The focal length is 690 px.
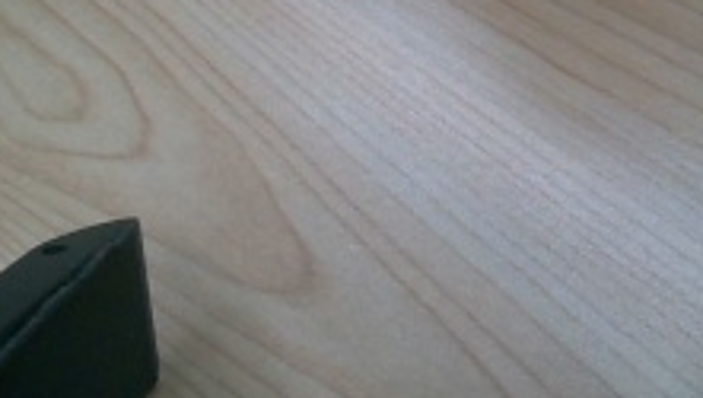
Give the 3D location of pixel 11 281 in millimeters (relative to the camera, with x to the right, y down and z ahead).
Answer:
(-33, 8, 71)

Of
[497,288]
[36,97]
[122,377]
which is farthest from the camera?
[36,97]

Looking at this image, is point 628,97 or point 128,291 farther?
point 628,97

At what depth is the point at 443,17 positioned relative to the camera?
0.123m

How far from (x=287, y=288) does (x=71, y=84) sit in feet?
0.178

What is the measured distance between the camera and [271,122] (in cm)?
11.6

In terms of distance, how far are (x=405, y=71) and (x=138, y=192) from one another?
0.048 metres

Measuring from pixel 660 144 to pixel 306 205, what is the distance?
58 mm

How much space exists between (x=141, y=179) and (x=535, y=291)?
0.064m

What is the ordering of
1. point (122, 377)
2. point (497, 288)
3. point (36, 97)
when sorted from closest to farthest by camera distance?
point (122, 377)
point (497, 288)
point (36, 97)

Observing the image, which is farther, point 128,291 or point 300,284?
point 300,284

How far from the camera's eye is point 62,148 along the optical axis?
0.118 m

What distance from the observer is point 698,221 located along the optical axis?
102 millimetres

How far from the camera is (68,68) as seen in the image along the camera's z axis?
125 millimetres

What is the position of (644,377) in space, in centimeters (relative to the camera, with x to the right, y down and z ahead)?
(4.1, 2.5, 9.2)

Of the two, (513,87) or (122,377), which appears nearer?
(122,377)

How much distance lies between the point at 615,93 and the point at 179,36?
0.077 m

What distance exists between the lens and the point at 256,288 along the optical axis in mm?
104

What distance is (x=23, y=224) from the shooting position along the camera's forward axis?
0.368 ft

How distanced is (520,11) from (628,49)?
2.0 cm

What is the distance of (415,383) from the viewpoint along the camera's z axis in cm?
9.6

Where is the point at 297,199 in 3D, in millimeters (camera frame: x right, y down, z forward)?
(-8, 0, 110)

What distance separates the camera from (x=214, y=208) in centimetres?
11.0
